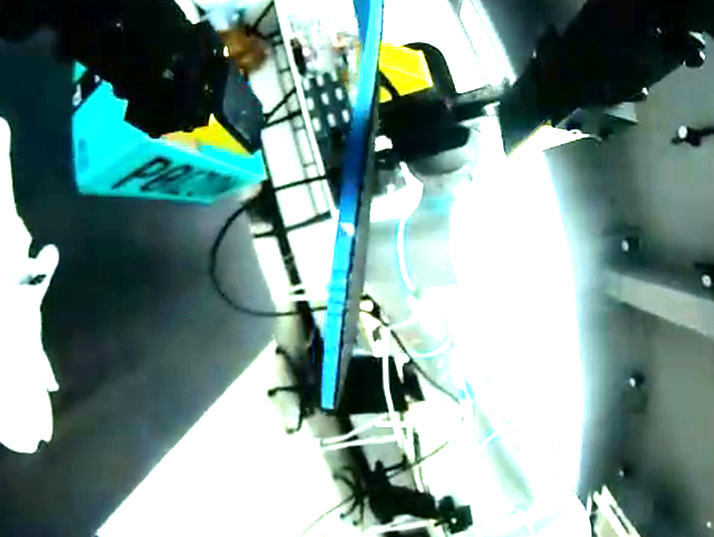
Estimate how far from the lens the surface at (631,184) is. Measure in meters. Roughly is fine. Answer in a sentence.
Seen from the camera, the surface at (631,184) lies at a depth of 2.1m.

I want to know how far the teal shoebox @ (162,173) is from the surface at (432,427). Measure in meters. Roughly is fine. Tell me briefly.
Straight-line distance, the teal shoebox @ (162,173) to the surface at (432,427): 3.7m.

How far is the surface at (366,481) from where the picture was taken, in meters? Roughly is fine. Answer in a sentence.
The surface at (366,481) lies at roughly 3.0m from the camera.

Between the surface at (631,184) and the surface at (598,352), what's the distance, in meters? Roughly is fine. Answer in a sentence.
The surface at (631,184) and the surface at (598,352) sit about 1.7m from each other.

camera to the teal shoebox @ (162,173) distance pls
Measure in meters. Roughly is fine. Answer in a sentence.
The teal shoebox @ (162,173) sits 0.4m from the camera.

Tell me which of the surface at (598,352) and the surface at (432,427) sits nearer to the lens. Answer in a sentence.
For the surface at (598,352) versus the surface at (432,427), closer to the camera is the surface at (598,352).

